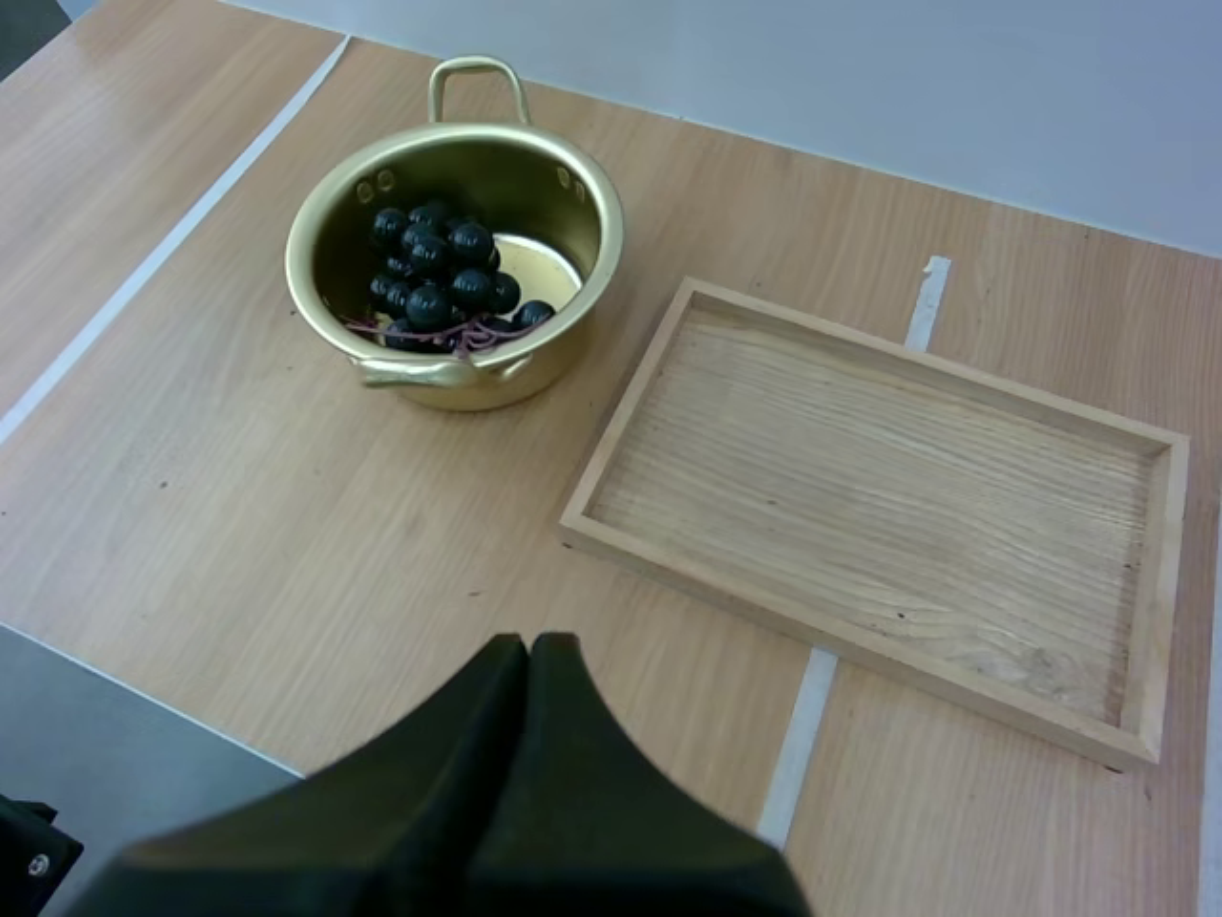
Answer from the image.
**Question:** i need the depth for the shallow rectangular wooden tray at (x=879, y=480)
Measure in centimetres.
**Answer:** 36.3 centimetres

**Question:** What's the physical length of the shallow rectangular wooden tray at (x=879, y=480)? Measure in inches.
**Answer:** 10.3 inches

